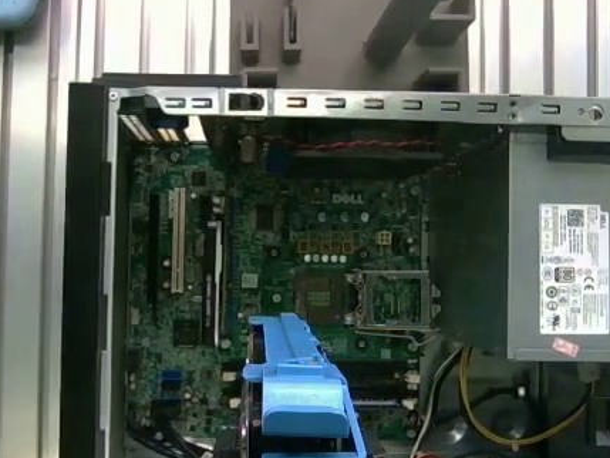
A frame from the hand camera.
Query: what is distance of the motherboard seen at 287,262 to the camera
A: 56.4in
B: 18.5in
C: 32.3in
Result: B
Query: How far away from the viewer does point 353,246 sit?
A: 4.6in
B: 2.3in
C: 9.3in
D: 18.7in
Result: D
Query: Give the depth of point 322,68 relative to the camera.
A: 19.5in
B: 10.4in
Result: A
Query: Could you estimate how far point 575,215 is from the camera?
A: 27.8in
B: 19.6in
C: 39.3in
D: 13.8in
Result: D
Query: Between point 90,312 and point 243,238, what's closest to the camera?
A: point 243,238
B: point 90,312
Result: B
